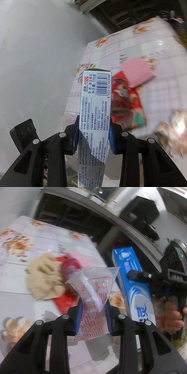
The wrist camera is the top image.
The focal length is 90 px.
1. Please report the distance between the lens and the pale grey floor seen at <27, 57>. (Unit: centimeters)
~35.3 centimeters.
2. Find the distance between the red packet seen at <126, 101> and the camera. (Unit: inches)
~8.4 inches.
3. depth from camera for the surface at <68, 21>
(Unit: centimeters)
~55.5 centimeters.
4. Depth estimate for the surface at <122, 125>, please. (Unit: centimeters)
~22.2 centimeters.
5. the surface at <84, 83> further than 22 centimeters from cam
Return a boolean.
False
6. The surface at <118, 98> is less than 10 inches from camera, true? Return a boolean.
True
